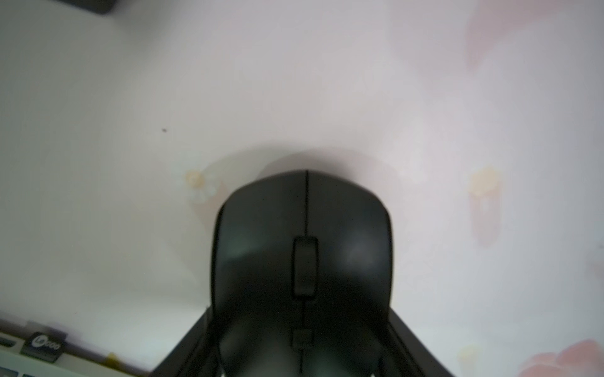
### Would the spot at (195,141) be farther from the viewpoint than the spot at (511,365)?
No

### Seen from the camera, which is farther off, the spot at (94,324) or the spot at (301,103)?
The spot at (94,324)

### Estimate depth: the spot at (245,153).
Roughly 2.7 inches

